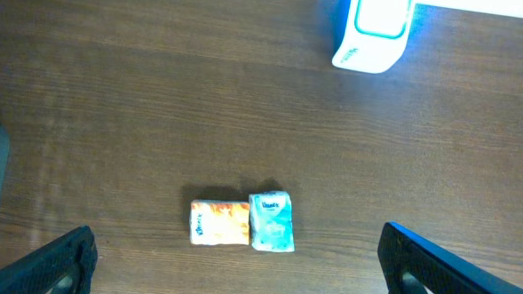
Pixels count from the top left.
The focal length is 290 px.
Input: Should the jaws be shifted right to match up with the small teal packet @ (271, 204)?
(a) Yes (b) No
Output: a
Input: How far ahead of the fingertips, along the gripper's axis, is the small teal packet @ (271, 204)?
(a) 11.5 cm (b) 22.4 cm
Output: b
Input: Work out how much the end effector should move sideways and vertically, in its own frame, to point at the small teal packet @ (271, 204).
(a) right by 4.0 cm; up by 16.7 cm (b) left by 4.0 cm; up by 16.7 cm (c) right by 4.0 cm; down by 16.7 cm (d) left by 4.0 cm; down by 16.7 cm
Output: c
